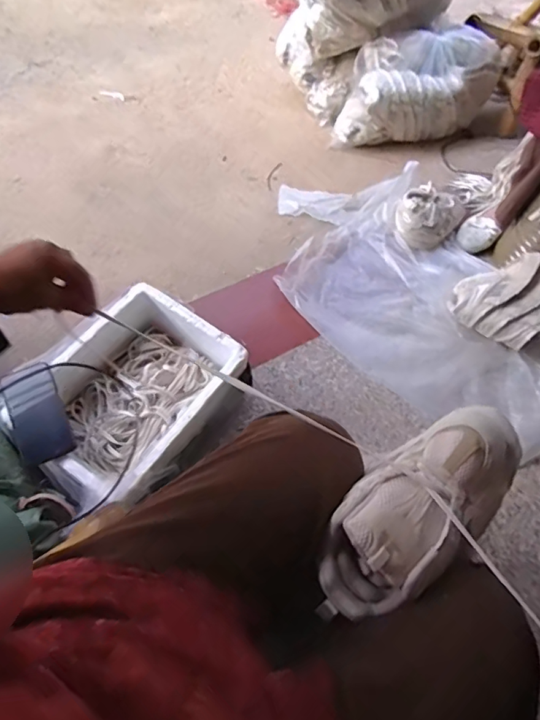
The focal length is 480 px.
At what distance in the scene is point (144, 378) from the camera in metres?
0.86

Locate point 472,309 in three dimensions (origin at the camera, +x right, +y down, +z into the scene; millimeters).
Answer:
(438, -110, 1045)

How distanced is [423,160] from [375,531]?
4.330ft

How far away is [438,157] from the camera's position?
1.46 meters

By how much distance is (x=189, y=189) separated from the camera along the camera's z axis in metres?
1.30

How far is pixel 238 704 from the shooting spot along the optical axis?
322 millimetres

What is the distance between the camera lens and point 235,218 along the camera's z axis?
4.089ft

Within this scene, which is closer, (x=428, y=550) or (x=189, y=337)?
(x=428, y=550)

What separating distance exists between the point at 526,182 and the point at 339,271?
0.45 meters

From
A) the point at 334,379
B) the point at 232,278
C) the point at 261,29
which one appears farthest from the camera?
the point at 261,29

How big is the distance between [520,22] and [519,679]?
64.41 inches

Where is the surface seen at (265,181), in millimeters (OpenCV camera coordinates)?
(-13, -502, 1359)

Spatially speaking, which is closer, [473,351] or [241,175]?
[473,351]

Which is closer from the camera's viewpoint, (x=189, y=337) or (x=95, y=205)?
(x=189, y=337)

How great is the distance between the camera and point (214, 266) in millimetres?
1151

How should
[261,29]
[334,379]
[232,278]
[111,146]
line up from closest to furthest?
[334,379]
[232,278]
[111,146]
[261,29]

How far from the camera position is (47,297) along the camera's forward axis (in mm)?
453

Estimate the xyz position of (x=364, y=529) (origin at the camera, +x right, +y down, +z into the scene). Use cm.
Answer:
(8.3, 14.9, 42.5)

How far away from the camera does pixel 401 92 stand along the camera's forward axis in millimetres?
1326

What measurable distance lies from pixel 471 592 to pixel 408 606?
2.23 inches

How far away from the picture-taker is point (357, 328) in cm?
109.0

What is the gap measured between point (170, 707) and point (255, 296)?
0.90 meters

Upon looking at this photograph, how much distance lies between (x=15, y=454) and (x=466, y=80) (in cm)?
152.9
